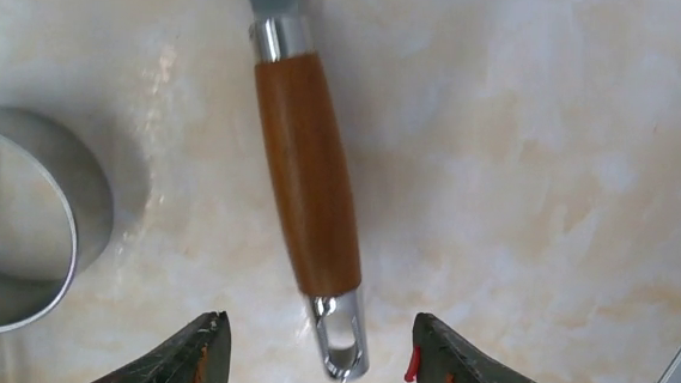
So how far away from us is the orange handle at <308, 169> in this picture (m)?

That's 0.162m.

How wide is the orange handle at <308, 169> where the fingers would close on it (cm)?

Looks like 2.4cm.

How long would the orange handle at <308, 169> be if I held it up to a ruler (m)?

That's around 0.076m.

